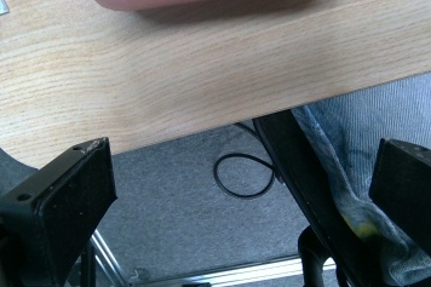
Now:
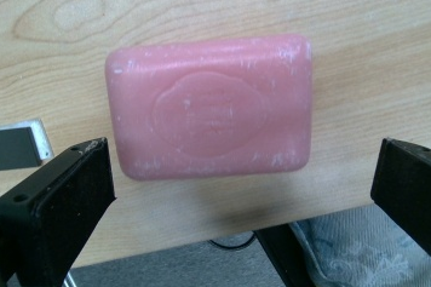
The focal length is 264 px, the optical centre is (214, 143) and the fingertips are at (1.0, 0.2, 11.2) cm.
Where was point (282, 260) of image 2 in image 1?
[303, 191]
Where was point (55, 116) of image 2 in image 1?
out of view
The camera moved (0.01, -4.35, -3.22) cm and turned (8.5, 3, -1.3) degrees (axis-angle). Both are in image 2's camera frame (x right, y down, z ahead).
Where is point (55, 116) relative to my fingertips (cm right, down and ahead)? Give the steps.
Match in image 1: out of view, so can't triangulate
Depth by eye ≈ 12.9 cm
Right of the camera = (x - centre x) · depth / focal length = (55 - 214) · 12.9 / 264 = -7.8 cm
Down from the camera = (y - centre y) · depth / focal length = (116 - 143) · 12.9 / 264 = -1.3 cm
Offset = (right, down, depth) - fingertips = (-7.8, -1.3, 12.9) - (1.0, 0.2, 11.2) = (-8.8, -1.5, 1.7) cm
Between the fingers? no
